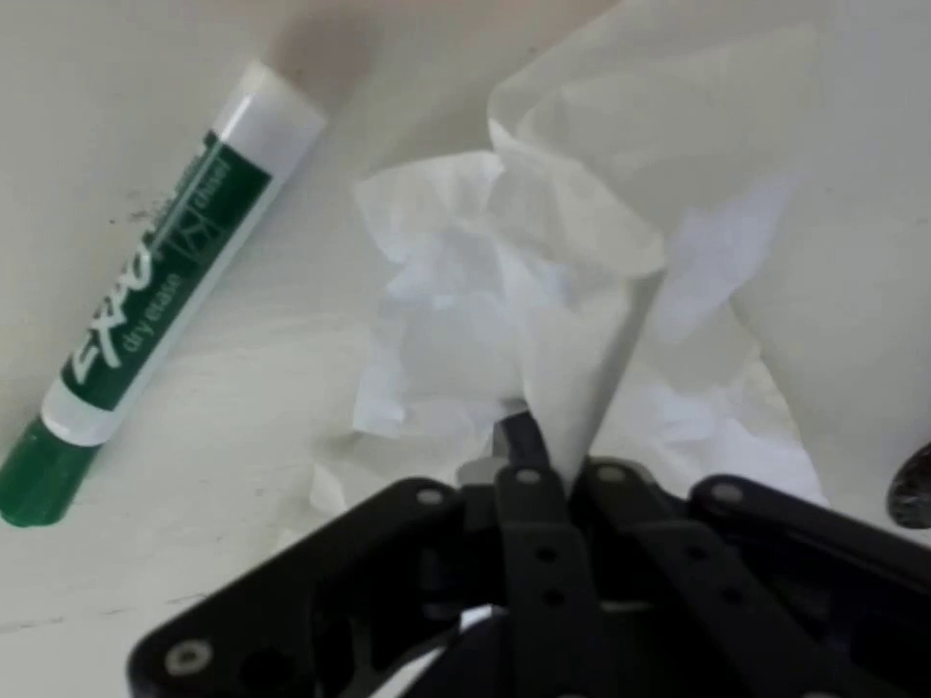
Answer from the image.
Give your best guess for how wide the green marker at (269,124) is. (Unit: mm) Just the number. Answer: 17
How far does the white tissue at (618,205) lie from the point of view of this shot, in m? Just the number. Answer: 0.143
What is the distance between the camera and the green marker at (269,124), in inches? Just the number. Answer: 5.7
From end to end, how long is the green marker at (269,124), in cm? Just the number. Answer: 11.6
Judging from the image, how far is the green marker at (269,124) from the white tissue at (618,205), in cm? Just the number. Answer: 7.2
